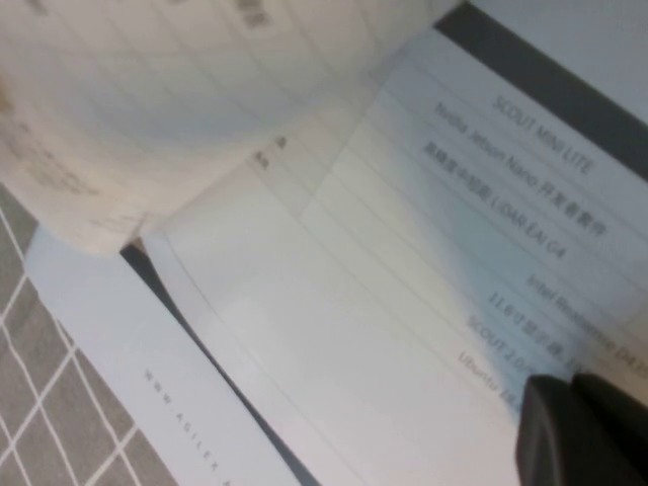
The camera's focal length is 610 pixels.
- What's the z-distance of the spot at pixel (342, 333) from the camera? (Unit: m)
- 0.159 m.
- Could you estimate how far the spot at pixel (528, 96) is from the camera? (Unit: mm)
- Its depth is about 125 mm.
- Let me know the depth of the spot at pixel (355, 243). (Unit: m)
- Its depth is about 0.152 m.
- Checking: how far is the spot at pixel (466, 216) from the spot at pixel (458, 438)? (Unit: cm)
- Roughly 5.2 cm.
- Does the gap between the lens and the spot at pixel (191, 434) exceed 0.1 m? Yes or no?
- yes
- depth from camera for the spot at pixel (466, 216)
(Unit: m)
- That's 0.135 m.
